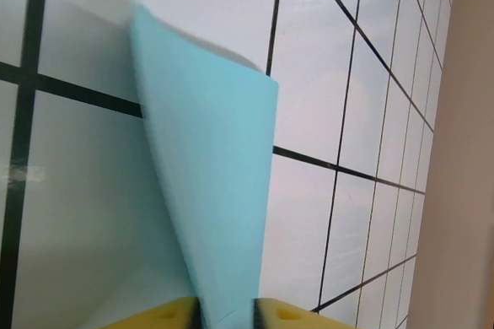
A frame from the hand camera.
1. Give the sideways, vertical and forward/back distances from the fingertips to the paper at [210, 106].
Left by 0.006m, then up by 0.045m, then forward by 0.057m
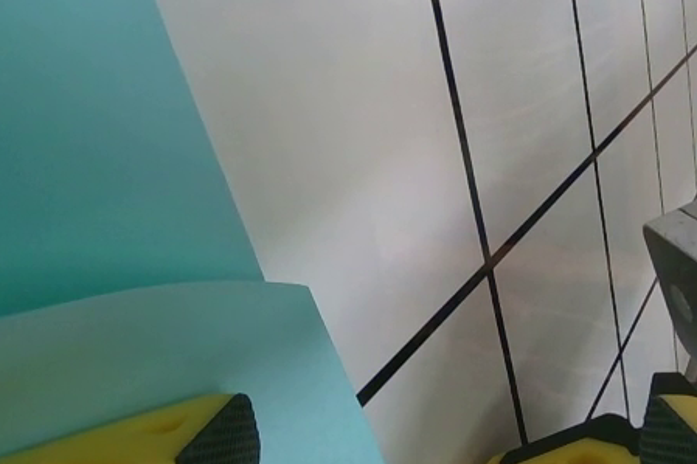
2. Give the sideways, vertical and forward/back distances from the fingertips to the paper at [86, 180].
Left by 0.050m, then up by 0.037m, then forward by 0.008m
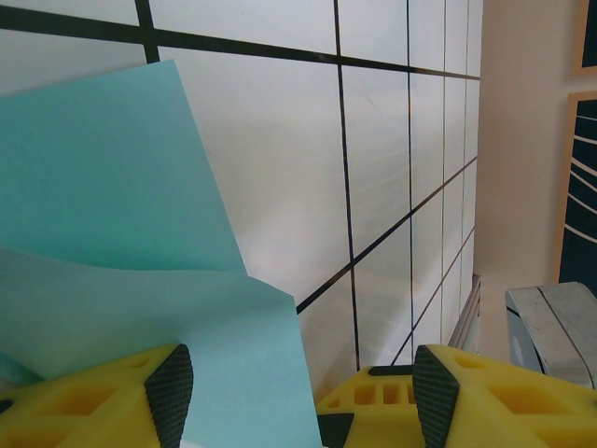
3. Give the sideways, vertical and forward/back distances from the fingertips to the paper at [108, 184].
Left by 0.043m, then up by 0.045m, then forward by 0.008m
